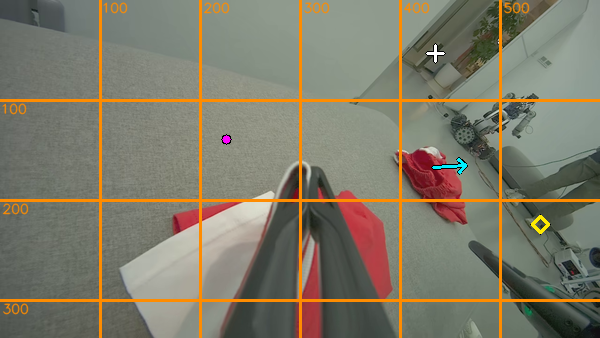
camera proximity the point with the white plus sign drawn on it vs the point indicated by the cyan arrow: point indicated by the cyan arrow
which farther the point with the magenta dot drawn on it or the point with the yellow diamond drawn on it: point with the yellow diamond drawn on it
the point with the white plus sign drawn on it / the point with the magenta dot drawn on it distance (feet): 13.9
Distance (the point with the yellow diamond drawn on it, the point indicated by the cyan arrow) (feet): 3.3
